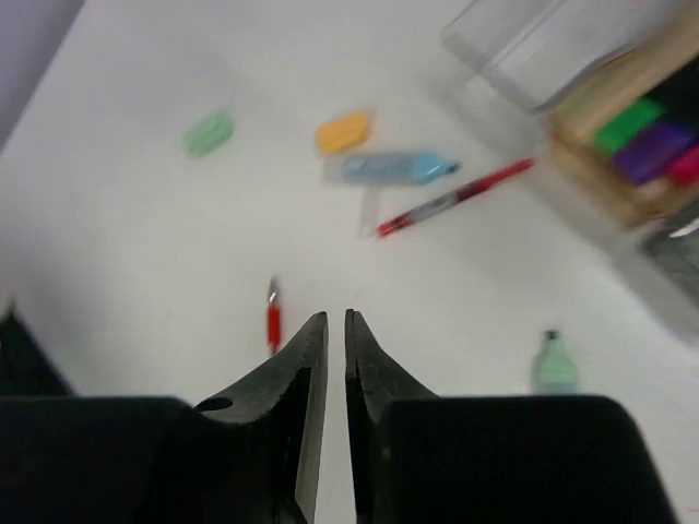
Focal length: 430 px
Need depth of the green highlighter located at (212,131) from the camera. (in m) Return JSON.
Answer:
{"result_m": 0.378}
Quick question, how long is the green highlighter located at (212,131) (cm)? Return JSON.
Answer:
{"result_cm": 5.0}
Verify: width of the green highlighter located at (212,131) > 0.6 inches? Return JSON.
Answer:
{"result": true}
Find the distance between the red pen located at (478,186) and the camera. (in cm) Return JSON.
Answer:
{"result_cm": 29.5}
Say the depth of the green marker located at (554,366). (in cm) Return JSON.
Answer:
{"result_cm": 26.3}
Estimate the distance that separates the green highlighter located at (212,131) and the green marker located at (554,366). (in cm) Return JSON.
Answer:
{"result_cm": 32.6}
